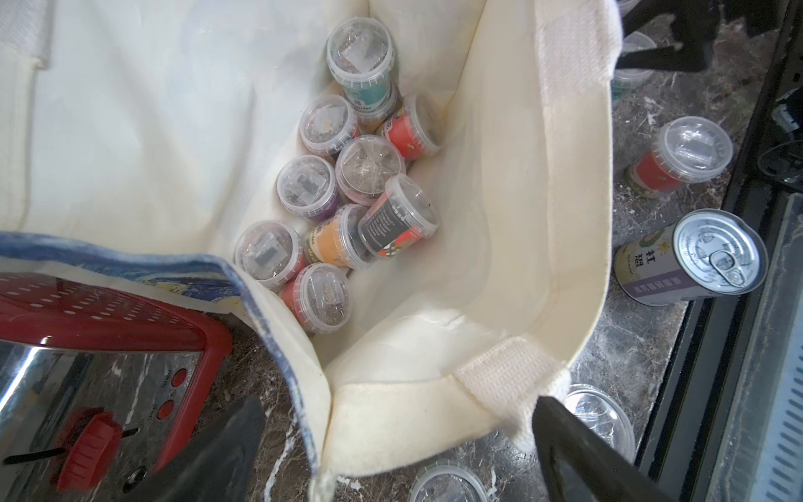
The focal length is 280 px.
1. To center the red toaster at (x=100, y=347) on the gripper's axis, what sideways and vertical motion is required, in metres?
0.22 m left / 0.07 m down.
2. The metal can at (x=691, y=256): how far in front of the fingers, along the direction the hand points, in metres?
0.16 m.
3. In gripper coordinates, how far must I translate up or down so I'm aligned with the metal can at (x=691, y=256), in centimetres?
3 cm down.
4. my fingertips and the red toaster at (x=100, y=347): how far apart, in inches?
10 in.
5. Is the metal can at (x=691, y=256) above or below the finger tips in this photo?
Above.
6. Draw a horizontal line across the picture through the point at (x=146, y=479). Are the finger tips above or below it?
Above.
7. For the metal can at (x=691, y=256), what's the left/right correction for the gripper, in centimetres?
26 cm right.
